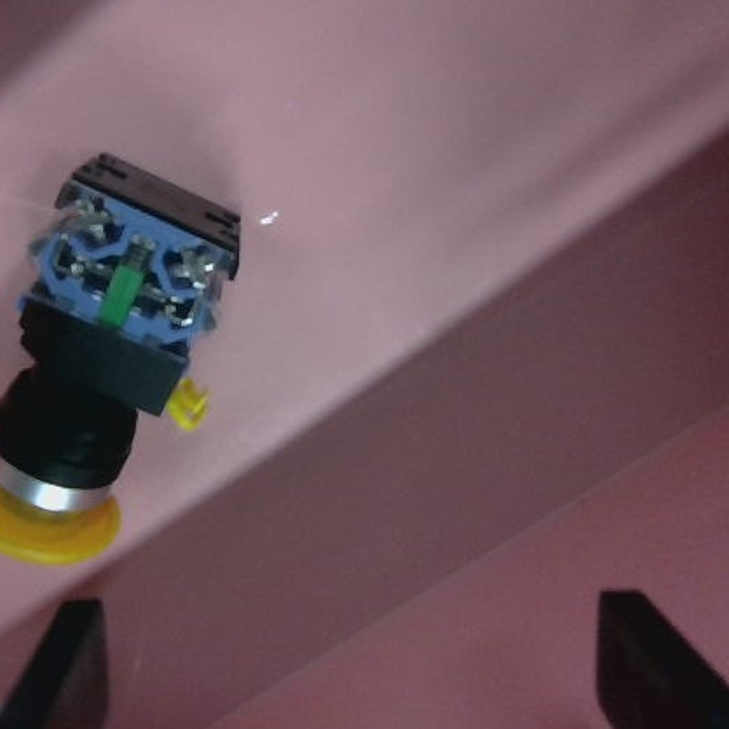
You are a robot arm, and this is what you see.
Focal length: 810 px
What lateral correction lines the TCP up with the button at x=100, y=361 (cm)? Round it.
left: 5 cm
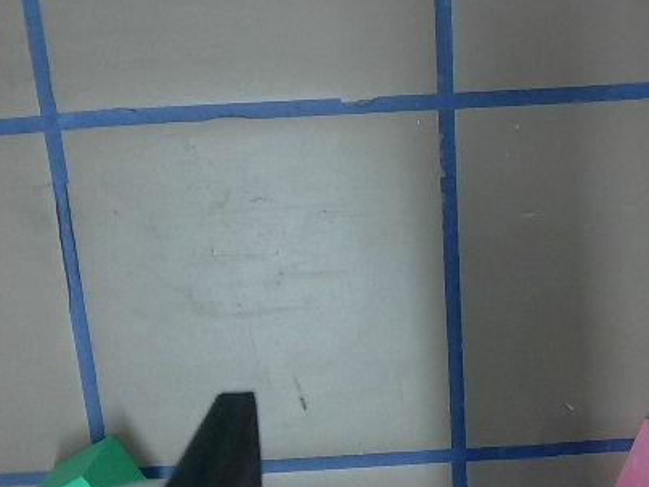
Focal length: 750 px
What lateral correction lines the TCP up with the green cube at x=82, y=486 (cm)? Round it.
left: 23 cm
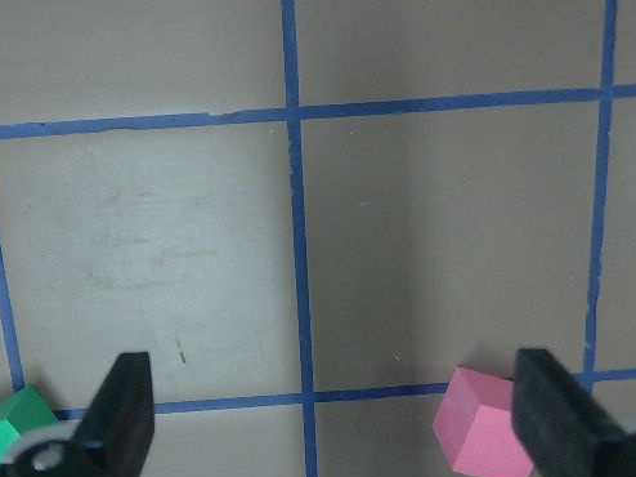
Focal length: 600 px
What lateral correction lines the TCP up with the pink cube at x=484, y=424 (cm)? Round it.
right: 13 cm
